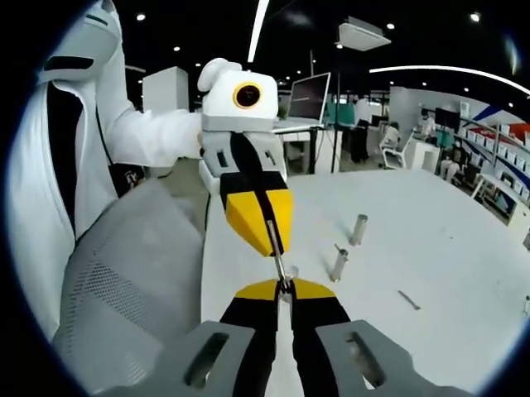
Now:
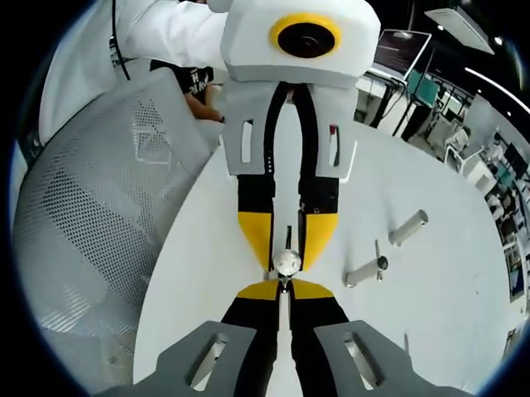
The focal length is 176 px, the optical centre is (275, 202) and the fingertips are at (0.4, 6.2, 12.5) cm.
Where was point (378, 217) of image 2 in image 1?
[335, 233]
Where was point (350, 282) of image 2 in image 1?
[336, 277]
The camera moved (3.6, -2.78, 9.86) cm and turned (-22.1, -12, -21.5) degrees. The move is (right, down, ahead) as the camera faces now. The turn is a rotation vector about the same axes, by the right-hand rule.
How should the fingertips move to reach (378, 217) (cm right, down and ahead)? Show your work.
In image 1: (335, 233)
Lens distortion: too large to triangulate
Depth by eye ≈ 22.8 cm
Right of the camera ≈ 15.4 cm
Down from the camera ≈ 2.2 cm
Offset = (right, down, depth) - fingertips = (15.4, 2.2, 22.8) - (0.4, 6.2, 12.5) = (15.0, -4.0, 10.3) cm
Between the fingers? no
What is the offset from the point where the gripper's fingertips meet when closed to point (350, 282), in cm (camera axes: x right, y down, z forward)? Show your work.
In image 1: (336, 277)
Lens distortion: noticeable, but triangulation still works here
With the camera's turn undone = (336, 277) rotated by (22.1, 12, 21.5) degrees = (352, 232)
Disparity in y = 232 - 282 = -50 px
Pixels from centre = 232 - 202 = 30 px
Depth = (focal length × move down - pixels from centre × move ahead) / disparity = (176 × (-2.78) - 30 × 9.86) / (-50) = (-489.28 - 295.8) / (-50) = -785.08 / (-50) = 15.7 cm
Right of the camera ≈ 7.8 cm
Down from the camera ≈ 8.3 cm
Offset = (right, down, depth) - fingertips = (7.8, 8.3, 15.7) - (0.4, 6.2, 12.5) = (7.4, 2.1, 3.2) cm
Between the fingers? no
